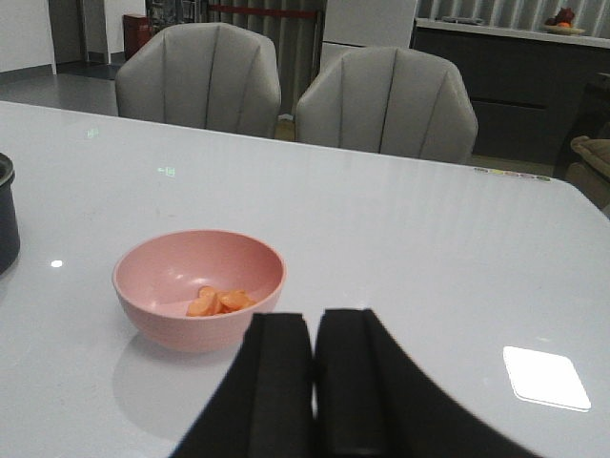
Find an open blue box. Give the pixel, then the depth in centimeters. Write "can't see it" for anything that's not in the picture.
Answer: can't see it
